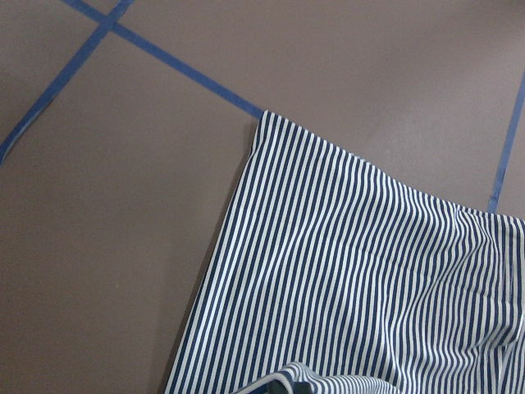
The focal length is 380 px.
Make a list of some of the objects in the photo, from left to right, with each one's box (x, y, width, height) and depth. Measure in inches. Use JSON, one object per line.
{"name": "blue tape", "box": [0, 0, 134, 164], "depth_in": 13.1}
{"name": "blue tape", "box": [487, 71, 38, 142], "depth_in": 15.7}

